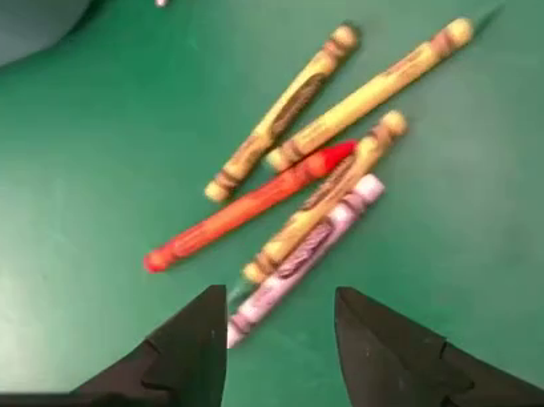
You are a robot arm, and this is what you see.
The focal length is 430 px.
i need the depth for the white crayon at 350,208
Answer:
14.9 cm
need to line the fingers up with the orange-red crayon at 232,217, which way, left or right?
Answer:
left
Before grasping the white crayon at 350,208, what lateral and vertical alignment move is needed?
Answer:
right 2.7 cm and up 1.2 cm
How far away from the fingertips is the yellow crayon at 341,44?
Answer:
9.6 cm
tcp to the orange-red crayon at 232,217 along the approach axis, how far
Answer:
5.7 cm
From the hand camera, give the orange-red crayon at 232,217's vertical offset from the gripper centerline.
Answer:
up 0.4 cm
